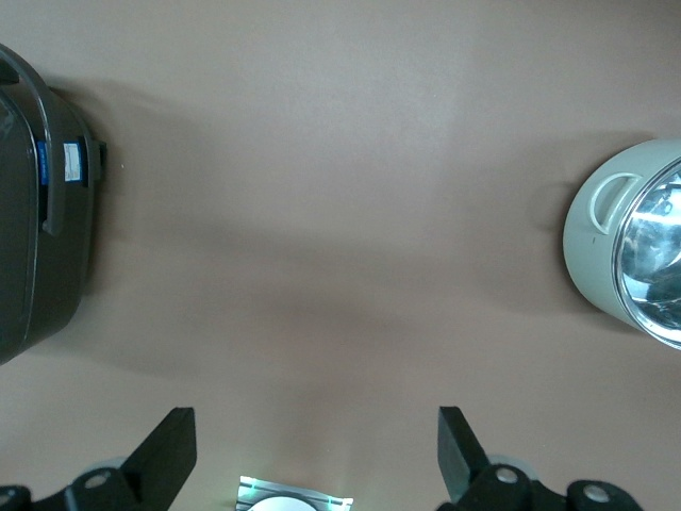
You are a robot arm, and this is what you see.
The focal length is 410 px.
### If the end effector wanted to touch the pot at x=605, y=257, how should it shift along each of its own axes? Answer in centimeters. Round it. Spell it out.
Right: thirty-two centimetres, up: four centimetres, forward: thirty-two centimetres

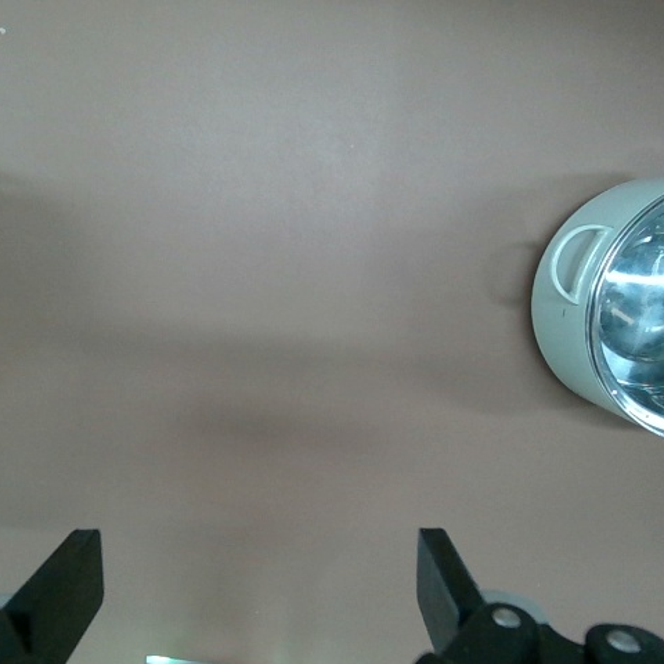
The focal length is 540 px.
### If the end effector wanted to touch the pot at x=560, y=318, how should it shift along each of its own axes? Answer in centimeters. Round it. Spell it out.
Right: twenty-six centimetres, up: five centimetres, forward: thirty-five centimetres

